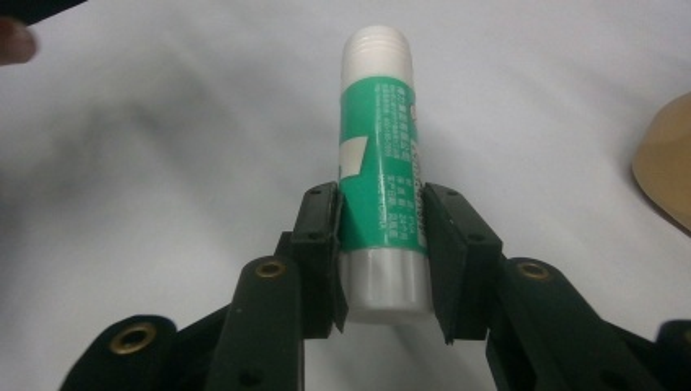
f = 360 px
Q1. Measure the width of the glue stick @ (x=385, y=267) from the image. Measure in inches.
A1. around 0.7 inches

